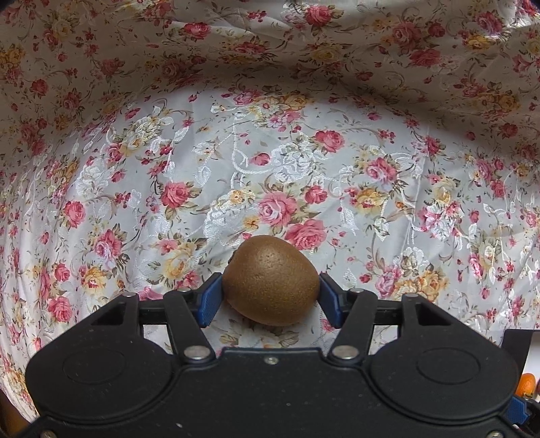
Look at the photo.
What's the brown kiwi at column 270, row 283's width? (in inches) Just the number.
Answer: 2.2
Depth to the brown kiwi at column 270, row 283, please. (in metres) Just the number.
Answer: 0.137
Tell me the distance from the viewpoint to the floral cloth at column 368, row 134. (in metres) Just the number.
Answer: 0.213
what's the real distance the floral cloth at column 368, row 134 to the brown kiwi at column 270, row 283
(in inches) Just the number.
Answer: 6.5
